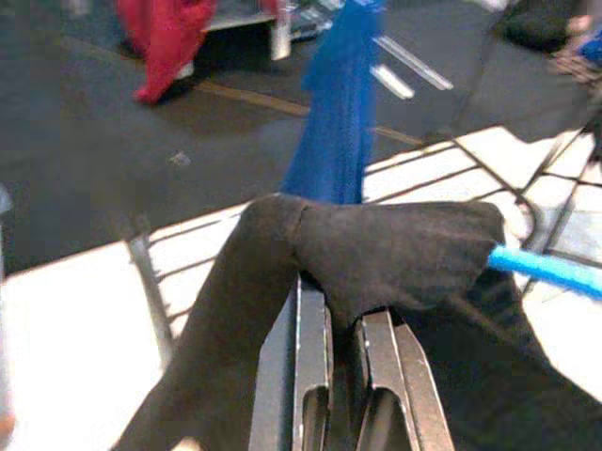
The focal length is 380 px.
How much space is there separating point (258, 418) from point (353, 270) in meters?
0.033

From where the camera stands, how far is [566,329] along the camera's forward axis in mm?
952

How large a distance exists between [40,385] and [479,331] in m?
0.995

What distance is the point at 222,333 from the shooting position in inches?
4.75

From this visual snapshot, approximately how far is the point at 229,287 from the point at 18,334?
3.366 feet

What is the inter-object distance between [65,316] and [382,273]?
1.044 meters

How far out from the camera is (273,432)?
60 millimetres

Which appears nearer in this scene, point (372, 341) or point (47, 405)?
point (372, 341)

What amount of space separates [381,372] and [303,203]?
55 mm

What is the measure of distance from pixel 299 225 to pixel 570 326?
1.120 metres

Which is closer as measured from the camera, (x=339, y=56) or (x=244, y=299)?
(x=244, y=299)

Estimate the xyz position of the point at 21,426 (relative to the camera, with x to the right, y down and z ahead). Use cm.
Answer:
(-57.2, 40.7, 77.1)

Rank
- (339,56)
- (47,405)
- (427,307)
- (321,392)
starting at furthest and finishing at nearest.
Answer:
(47,405) > (339,56) > (427,307) > (321,392)

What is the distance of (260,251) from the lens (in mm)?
104

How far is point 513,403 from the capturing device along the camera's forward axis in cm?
10.8

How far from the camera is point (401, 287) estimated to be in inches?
3.20

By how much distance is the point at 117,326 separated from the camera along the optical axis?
904 millimetres

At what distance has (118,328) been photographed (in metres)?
0.902

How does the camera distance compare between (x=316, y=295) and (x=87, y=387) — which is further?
(x=87, y=387)

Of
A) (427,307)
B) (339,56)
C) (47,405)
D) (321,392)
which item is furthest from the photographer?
(47,405)

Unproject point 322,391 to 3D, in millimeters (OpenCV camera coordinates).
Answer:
(3, 27, 61)

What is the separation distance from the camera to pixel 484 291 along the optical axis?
110mm

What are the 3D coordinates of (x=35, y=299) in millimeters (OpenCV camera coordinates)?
(-662, 184, 935)
